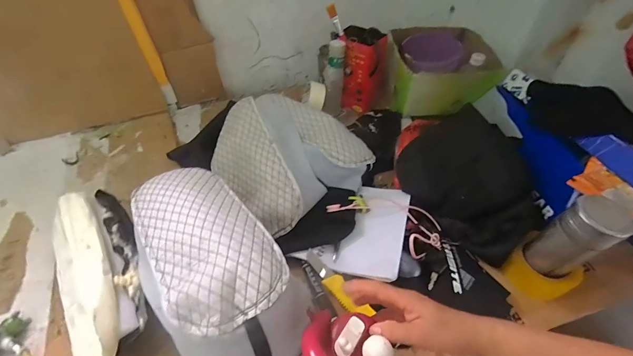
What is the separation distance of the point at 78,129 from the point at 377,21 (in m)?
0.967

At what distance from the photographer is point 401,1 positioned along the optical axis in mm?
959

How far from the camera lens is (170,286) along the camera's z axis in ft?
1.151

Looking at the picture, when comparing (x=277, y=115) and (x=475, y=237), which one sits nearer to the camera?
(x=475, y=237)

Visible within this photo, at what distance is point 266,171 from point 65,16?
2.257 feet

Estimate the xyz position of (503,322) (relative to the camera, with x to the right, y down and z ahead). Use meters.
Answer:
(0.197, 0.152, 0.330)

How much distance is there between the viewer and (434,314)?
1.133 feet

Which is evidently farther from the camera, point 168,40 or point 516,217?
point 168,40

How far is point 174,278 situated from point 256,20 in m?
0.717

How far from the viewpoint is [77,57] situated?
82.2 centimetres

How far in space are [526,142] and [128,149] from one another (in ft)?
3.009

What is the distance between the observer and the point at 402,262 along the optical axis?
21.31 inches

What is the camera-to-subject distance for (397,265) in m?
0.534

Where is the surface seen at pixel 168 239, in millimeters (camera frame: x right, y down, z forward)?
(-184, 76, 388)

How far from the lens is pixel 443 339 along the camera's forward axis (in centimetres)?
33.4

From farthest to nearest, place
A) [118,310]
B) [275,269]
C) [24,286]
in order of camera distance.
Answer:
[24,286] → [118,310] → [275,269]

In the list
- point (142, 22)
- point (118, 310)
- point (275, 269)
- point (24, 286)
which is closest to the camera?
point (275, 269)

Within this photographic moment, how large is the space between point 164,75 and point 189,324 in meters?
0.719

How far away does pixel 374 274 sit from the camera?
53.1 centimetres

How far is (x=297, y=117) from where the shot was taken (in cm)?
69.0

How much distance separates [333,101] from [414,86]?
221mm

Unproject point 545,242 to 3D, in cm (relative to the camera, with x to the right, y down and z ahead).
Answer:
(37.8, 10.7, 51.6)

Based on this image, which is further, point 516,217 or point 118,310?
point 516,217
